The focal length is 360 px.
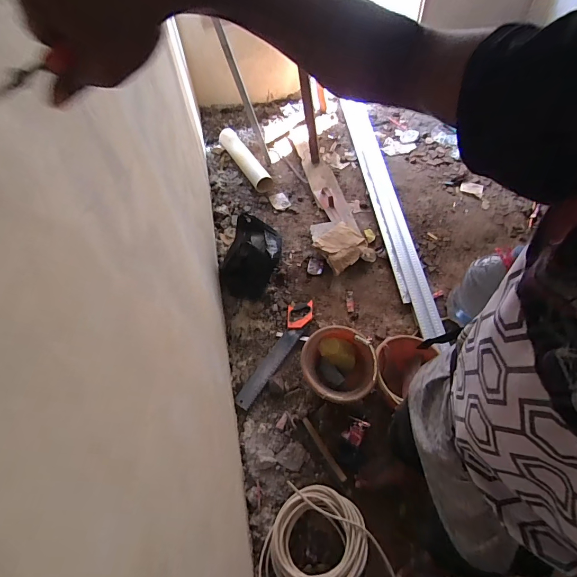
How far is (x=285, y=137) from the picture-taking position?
249.6cm

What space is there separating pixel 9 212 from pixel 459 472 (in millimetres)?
603

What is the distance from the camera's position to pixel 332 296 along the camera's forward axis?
1730 millimetres

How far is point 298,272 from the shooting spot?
1822mm

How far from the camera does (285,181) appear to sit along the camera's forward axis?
2.233m

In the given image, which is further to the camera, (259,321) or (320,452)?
(259,321)

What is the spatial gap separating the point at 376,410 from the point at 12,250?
4.422ft

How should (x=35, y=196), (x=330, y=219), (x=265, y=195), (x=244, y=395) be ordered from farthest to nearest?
(x=265, y=195) > (x=330, y=219) > (x=244, y=395) > (x=35, y=196)

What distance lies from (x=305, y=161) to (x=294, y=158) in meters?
0.091

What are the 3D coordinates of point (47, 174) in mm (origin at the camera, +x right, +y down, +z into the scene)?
(-266, -125, 399)

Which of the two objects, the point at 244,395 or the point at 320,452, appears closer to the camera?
the point at 320,452

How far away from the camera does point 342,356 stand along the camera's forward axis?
1363 millimetres

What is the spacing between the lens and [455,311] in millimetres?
1628

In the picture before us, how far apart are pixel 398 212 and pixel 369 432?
1189 mm

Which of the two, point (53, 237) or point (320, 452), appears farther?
point (320, 452)

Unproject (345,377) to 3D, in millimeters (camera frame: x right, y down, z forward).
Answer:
(225, 350, 1418)

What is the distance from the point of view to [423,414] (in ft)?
1.976

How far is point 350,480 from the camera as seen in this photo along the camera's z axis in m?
1.275

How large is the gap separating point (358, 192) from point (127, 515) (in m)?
2.022

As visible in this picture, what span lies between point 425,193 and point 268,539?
71.52 inches

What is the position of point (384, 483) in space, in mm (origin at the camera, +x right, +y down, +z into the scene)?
(332, 677, 1256)

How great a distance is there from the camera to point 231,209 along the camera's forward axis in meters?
2.125

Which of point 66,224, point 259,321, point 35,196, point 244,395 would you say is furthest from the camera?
point 259,321
